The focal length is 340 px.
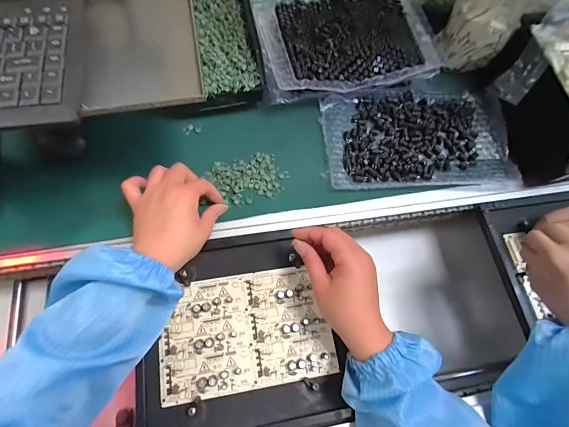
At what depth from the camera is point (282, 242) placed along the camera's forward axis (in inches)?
18.24

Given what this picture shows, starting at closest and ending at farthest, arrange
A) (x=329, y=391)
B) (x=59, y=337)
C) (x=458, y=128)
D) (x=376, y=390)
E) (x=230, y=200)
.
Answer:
(x=59, y=337) < (x=376, y=390) < (x=329, y=391) < (x=230, y=200) < (x=458, y=128)

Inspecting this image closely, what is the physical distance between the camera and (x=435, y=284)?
0.570 meters

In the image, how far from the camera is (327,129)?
528 mm

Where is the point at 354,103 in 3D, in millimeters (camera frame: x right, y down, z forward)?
(112, -178, 552)

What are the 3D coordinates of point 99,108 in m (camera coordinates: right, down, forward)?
(-0.177, -0.100, 0.327)

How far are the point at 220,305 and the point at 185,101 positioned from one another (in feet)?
0.810

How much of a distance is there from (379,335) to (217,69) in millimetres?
398

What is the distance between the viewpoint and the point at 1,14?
344 millimetres

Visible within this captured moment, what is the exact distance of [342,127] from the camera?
0.536 m

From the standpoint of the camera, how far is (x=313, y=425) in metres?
0.389

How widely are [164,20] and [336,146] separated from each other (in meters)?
0.279

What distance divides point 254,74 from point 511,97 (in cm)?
37.8

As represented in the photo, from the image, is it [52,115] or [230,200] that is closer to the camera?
[52,115]

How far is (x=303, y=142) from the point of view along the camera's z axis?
519 millimetres

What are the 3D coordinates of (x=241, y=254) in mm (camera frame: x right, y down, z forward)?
(-58, 56, 462)

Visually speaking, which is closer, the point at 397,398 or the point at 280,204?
the point at 397,398

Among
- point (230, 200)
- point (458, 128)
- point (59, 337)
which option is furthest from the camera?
point (458, 128)

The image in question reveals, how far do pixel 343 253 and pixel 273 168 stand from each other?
0.193 metres

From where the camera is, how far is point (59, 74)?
1.055 feet

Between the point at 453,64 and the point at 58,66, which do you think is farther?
the point at 453,64

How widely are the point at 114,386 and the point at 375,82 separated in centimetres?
52.5

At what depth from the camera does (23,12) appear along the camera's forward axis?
345mm
